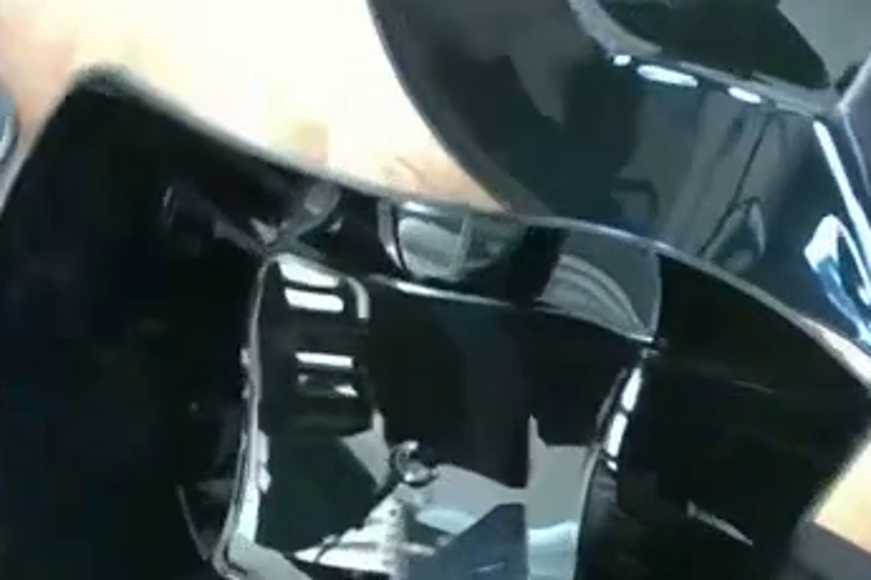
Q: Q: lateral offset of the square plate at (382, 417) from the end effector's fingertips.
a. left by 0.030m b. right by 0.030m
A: a.
